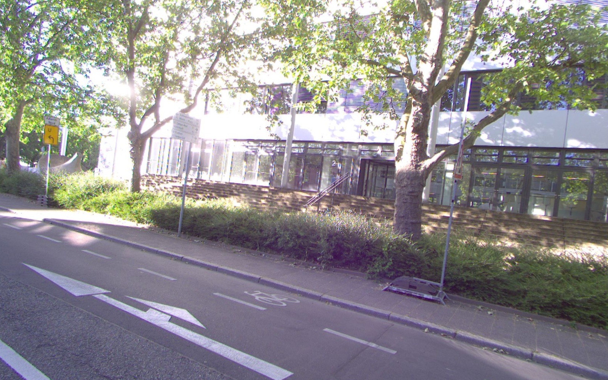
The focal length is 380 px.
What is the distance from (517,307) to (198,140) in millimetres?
9133

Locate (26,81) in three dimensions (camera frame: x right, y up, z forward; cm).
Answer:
(-1374, 517, 1838)

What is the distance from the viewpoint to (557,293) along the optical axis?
6.83m

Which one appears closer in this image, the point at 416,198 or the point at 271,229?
the point at 416,198

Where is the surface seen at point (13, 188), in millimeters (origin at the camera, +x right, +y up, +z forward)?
(-13382, 61, 16914)

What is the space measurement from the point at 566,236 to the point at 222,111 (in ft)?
44.4

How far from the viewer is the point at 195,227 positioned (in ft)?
36.8

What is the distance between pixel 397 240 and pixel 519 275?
8.13 feet

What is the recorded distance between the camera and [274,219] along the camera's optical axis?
1149 cm

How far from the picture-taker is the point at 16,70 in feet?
51.7

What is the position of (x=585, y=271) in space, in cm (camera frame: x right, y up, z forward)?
(552, -154, 752)

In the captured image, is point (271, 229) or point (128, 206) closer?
point (271, 229)

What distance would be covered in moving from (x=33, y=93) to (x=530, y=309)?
24298 millimetres

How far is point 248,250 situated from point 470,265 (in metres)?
5.40

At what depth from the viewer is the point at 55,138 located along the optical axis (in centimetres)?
1515

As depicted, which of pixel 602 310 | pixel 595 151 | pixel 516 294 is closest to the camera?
pixel 602 310

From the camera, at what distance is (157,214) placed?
12092mm

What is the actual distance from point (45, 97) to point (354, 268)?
19.7 m

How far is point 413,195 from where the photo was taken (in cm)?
863

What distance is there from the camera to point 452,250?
26.6ft

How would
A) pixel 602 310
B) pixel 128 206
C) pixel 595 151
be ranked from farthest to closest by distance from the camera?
pixel 595 151 → pixel 128 206 → pixel 602 310

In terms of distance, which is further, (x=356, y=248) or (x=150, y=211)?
(x=150, y=211)

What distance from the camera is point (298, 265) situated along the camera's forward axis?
29.6ft
